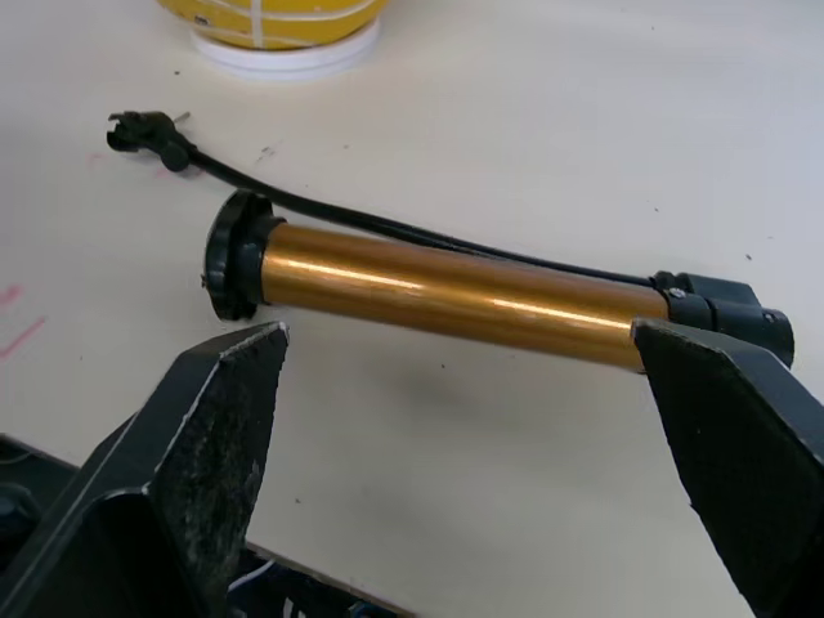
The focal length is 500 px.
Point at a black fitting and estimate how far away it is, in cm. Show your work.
Position in the image: (245, 224)
Edges: (223, 319), (255, 195)
Span in the image = √((255 − 223)² + (319 − 195)²) = 128 px
Physical span ≈ 4.5 cm
Distance = focal length × physical span ÷ span in the image = 500 × 4.5 ÷ 128 = 17.6 cm
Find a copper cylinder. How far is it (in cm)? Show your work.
Position in the image: (433, 290)
Edges: (456, 334), (470, 256)
Span in the image = √((470 − 456)² + (334 − 256)²) = 79 px
Physical span ≈ 2.7 cm
Distance = focal length × physical span ÷ span in the image = 500 × 2.7 ÷ 79 = 17.1 cm
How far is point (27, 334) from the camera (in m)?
0.184
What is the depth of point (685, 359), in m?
0.083
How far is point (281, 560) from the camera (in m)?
0.139
